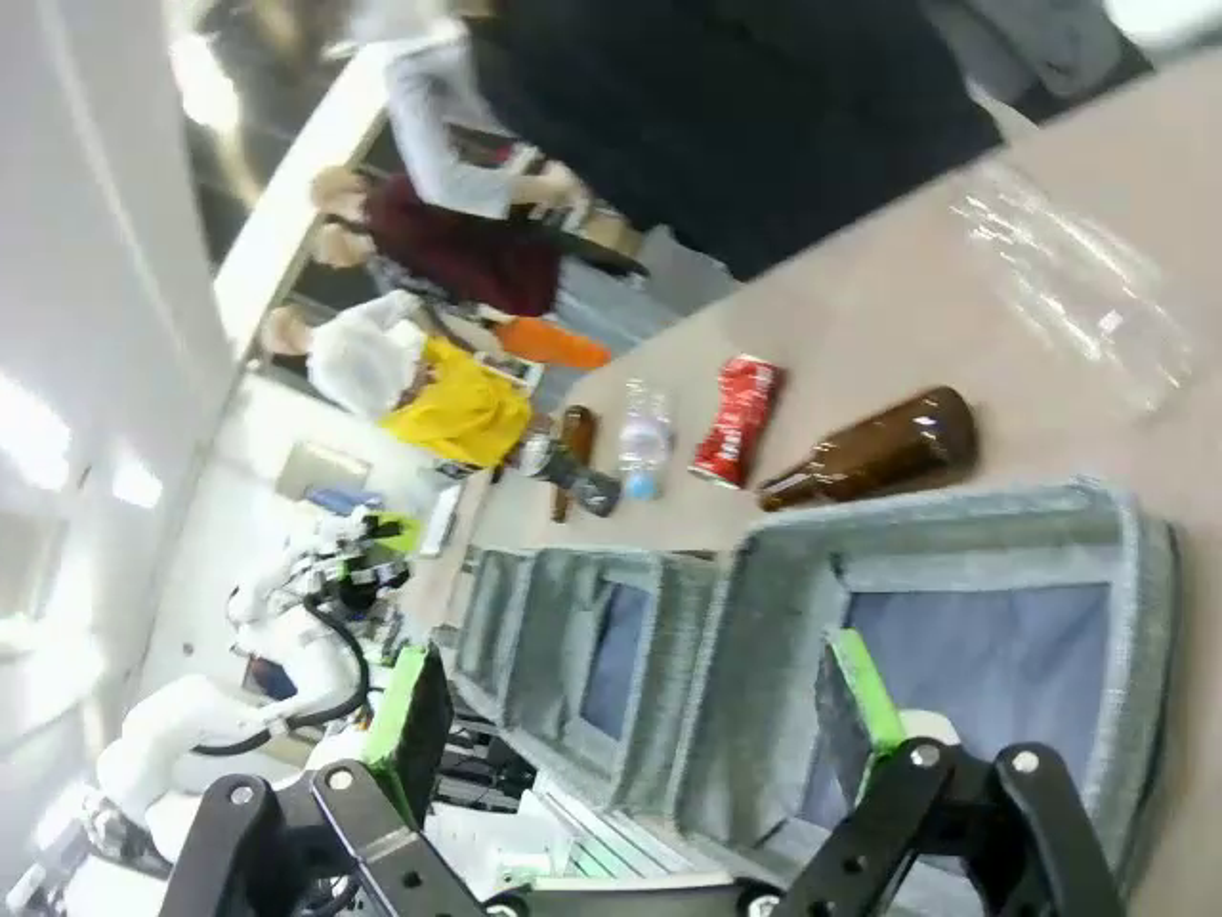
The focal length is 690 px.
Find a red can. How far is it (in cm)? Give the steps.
Location: (749, 381)
Endpoints: (715, 482), (757, 357)
Size in the image = sqrt((757 - 715)**2 + (482 - 357)**2) = 132 px
Physical size ~ 12.5 cm
Distance = focal length * physical size / size in the image = 690 * 12.5 / 132 = 65.3 cm
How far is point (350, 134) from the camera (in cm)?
498.8
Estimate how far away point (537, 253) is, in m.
2.202
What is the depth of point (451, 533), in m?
2.613
